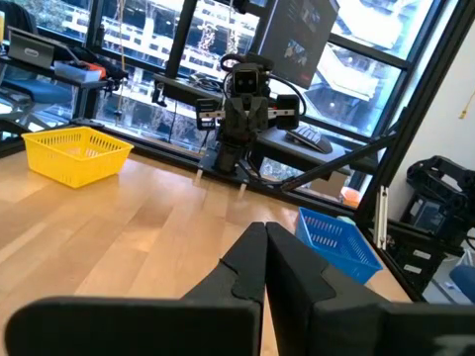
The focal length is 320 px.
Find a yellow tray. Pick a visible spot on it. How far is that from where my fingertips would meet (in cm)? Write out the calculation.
Where the fingertips would meet: pixel (265, 237), depth ≈ 11.0 cm
Yellow tray: pixel (64, 162), depth ≈ 49.4 cm
Ahead = object depth - fingertip depth = 49.4 - 11.0 = 38.4 cm
Right of the fingertips ≈ -27.5 cm
Down from the fingertips ≈ -4.8 cm
Distance = sqrt(ahead^2 + right^2 + down^2) = sqrt(38.4^2 + (-27.5)^2 + (-4.8)^2) = 47.5 cm
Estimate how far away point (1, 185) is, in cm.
45.6
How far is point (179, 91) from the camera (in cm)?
119.5
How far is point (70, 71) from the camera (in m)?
1.87
